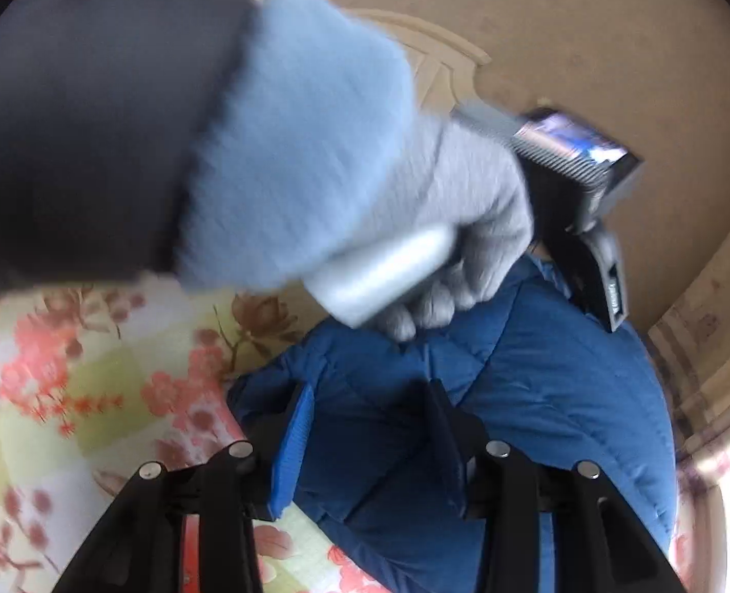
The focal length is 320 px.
- The surface at (630, 306) from the surface at (587, 467), distance?
1) 1.070 metres 2) 0.561 metres
- 1) 1.070 metres
- what is distance of the surface at (303, 559) to the camera
1) 0.122 metres 2) 0.226 metres
- 1) 0.122 metres
- Give me the range from the camera to the surface at (394, 348).
1) 0.248 metres 2) 0.078 metres 3) 0.139 metres 4) 0.441 metres
- 3) 0.139 metres
- What's the range from the camera to the surface at (189, 448)?
1) 0.326 metres 2) 0.689 metres 3) 0.154 metres
- 3) 0.154 metres
- I'm trying to figure out if the surface at (587, 467) or the surface at (292, 569) is closer to the camera. Which?
1) the surface at (587, 467) 2) the surface at (292, 569)
- 1) the surface at (587, 467)
